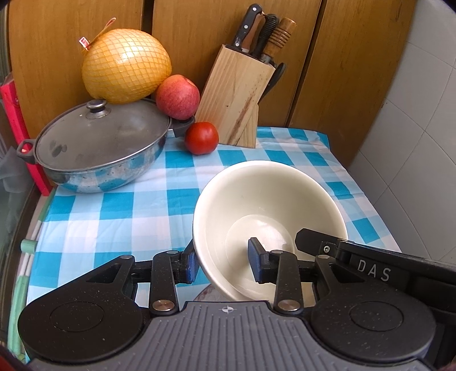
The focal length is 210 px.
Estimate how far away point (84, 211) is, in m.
0.285
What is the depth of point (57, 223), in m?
0.256
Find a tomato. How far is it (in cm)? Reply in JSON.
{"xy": [201, 137], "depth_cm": 39.8}
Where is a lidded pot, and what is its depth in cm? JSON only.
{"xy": [97, 151], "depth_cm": 25.7}
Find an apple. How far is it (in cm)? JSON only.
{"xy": [177, 96], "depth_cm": 32.5}
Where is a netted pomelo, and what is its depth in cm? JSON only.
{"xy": [125, 66], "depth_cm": 25.9}
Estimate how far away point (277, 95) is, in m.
0.504
